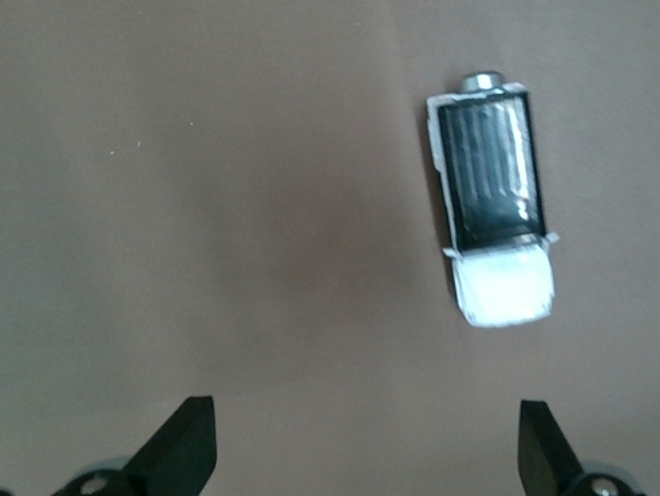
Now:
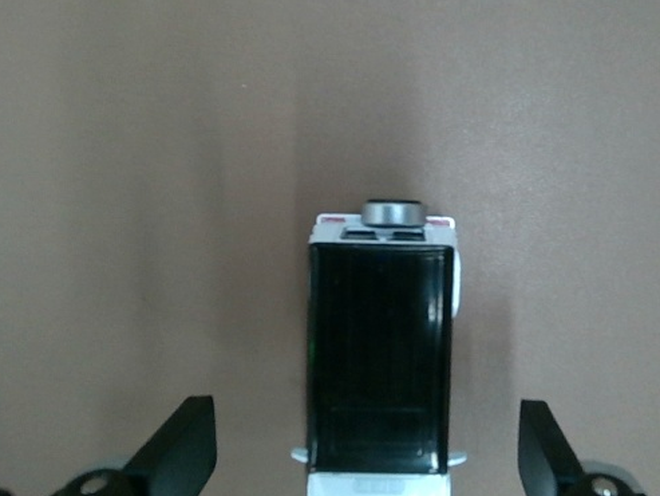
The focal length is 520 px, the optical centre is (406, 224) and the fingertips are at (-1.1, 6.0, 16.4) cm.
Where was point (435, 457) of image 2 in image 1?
[536, 231]
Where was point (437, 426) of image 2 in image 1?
[535, 211]
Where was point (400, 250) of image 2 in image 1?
[491, 99]
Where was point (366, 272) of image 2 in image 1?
[472, 120]
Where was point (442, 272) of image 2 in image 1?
[522, 109]
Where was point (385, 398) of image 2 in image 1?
[501, 196]
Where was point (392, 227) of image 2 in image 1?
[481, 91]
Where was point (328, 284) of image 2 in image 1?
[452, 131]
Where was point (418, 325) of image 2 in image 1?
[512, 147]
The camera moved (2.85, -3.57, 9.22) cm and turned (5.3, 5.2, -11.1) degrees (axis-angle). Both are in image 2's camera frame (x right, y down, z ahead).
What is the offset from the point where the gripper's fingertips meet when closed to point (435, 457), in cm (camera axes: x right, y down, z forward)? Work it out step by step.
In image 1: (536, 231)
Lens distortion: small
Corrected for the turn = (536, 231) rotated by (-5.3, -5.2, 11.1) degrees = (480, 299)
Disparity in y = 299 − 457 = -158 px
Pixels from centre = 299 − 224 = 75 px
Depth = (focal length × move down − pixels from centre × move ahead) ÷ disparity = (520 × (-3.57) − 75 × 9.22) ÷ (-158) = (-1856.4 − 691.5) ÷ (-158) = -2547.9 ÷ (-158) = 16.1 cm
Right of the camera = (x − centre x) × depth ÷ focal length = (435 − 406) × 16.1 ÷ 520 = 0.9 cm
Down from the camera = (y − centre y) × depth ÷ focal length = (457 − 224) × 16.1 ÷ 520 = 7.2 cm
From the fingertips = (right, down, depth) − fingertips = (0.9, 7.2, 16.1) − (-1.1, 6.0, 16.4) = (2.0, 1.2, -0.3) cm
Would closing now pinch that exact spot? maybe
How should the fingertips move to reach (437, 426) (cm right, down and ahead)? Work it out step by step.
In image 1: (535, 211)
Lens distortion: small
Corrected for the turn = (535, 211) rotated by (-5.3, -5.2, 11.1) degrees = (482, 279)
Disparity in y = 279 − 426 = -147 px
Pixels from centre = 279 − 224 = 55 px
Depth = (focal length × move down − pixels from centre × move ahead) ÷ disparity = (520 × (-3.57) − 55 × 9.22) ÷ (-147) = (-1856.4 − 507.1) ÷ (-147) = -2363.5 ÷ (-147) = 16.1 cm
Right of the camera = (x − centre x) × depth ÷ focal length = (437 − 406) × 16.1 ÷ 520 = 1.0 cm
Down from the camera = (y − centre y) × depth ÷ focal length = (426 − 224) × 16.1 ÷ 520 = 6.3 cm
From the fingertips = (right, down, depth) − fingertips = (1.0, 6.3, 16.1) − (-1.1, 6.0, 16.4) = (2.1, 0.3, -0.3) cm
Would closing now pinch that exact spot? maybe
